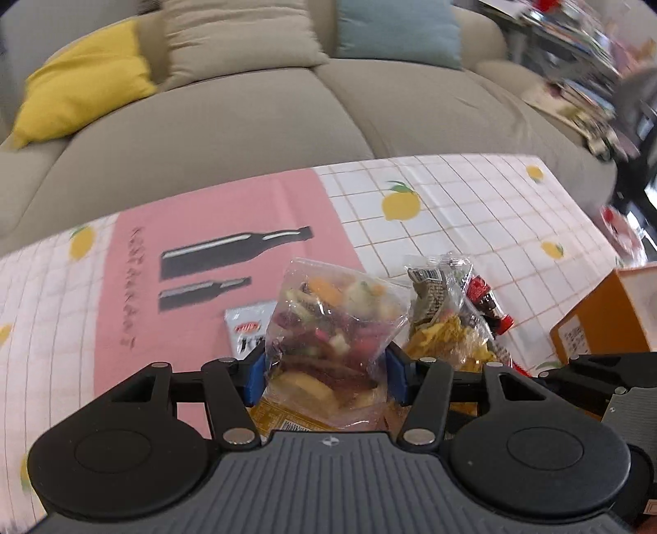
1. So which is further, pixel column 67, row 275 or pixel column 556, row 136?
pixel column 556, row 136
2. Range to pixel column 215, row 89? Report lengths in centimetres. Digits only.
57.0
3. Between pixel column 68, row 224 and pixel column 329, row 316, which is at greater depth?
pixel column 68, row 224
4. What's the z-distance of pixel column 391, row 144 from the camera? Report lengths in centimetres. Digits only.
49.7
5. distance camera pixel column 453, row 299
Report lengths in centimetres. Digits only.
25.4
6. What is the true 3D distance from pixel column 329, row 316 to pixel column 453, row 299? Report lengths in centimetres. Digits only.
15.8
